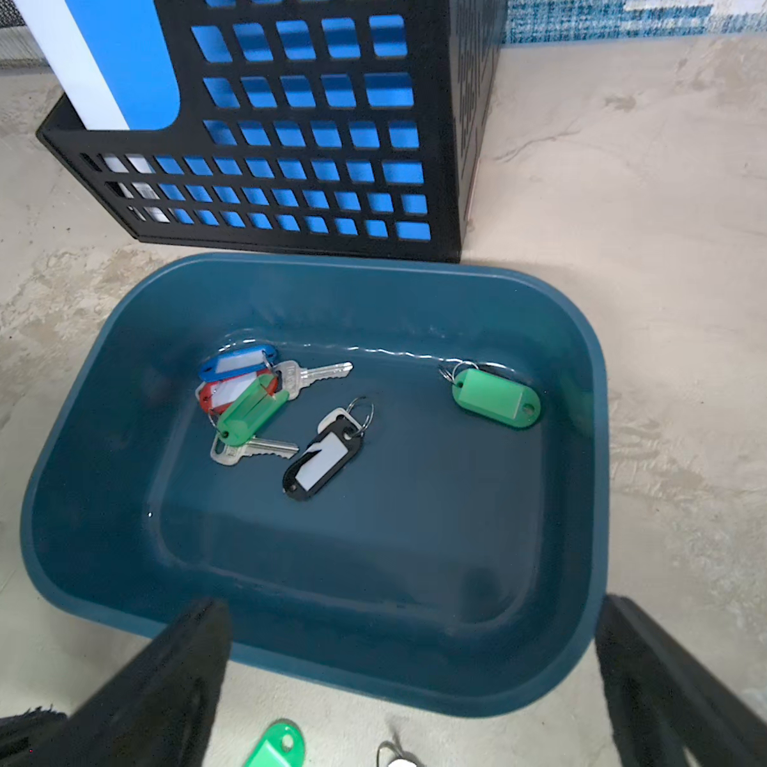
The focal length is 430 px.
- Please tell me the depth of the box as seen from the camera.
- About 0.208 m.
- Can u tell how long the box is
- About 0.251 m.
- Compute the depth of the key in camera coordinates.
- About 0.243 m.
